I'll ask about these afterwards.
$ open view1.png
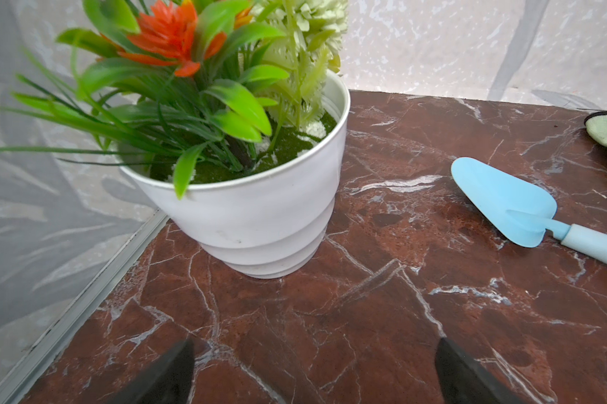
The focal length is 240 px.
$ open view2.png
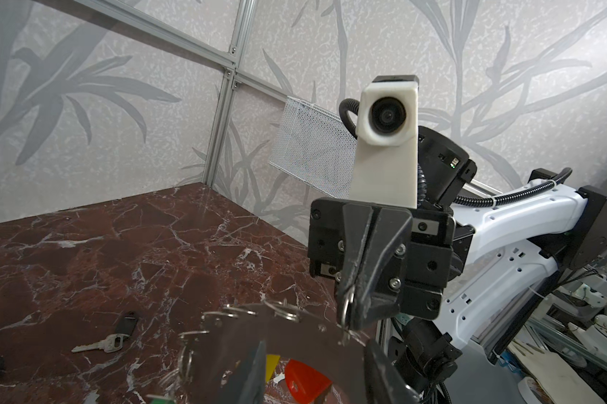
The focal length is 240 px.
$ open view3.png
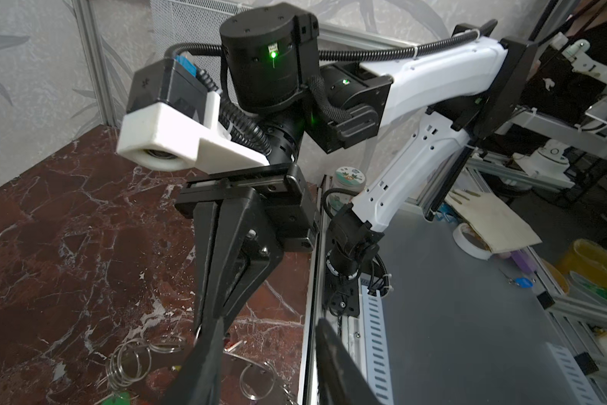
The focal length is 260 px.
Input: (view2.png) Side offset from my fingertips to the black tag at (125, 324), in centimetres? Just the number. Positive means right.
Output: -28.7
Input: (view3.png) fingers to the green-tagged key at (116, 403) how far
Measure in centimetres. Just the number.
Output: 38.7
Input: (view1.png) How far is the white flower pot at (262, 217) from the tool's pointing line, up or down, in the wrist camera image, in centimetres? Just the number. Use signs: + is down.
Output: -3.4
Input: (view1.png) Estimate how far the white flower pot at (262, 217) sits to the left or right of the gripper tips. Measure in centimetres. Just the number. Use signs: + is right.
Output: -2.4
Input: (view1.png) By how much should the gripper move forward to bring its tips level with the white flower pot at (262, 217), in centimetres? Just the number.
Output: 4.5
